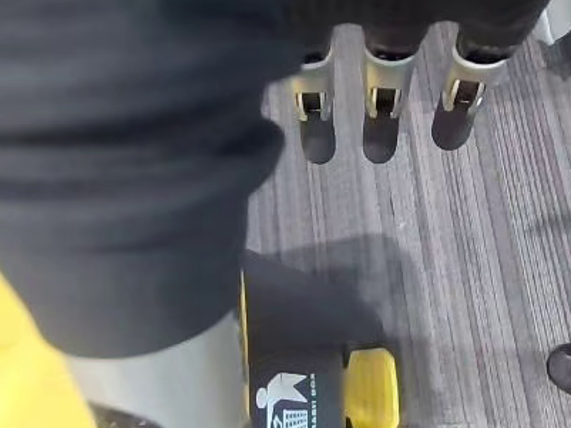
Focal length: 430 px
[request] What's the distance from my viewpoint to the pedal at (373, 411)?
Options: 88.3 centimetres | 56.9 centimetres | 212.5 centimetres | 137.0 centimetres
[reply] 56.9 centimetres
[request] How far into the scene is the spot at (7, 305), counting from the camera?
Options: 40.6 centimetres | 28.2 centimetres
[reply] 40.6 centimetres
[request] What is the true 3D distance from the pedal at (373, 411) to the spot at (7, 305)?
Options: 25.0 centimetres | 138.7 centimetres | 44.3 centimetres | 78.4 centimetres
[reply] 44.3 centimetres
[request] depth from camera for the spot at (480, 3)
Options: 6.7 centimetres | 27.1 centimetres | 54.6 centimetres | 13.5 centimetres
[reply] 6.7 centimetres
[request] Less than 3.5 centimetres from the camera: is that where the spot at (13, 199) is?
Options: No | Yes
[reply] No
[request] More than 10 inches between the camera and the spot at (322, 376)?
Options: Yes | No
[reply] Yes
